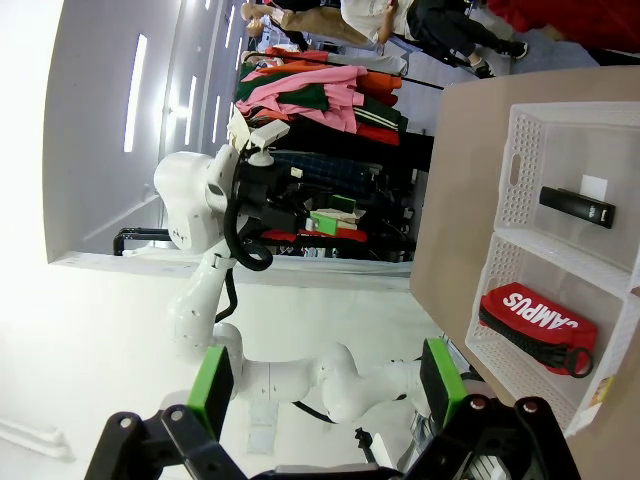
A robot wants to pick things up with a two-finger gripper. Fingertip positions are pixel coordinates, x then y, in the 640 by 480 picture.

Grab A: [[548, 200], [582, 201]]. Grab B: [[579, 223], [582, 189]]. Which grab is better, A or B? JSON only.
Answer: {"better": "B", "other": "finger_hits_object"}

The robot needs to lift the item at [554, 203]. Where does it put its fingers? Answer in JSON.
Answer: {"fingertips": [[576, 222], [585, 188]]}

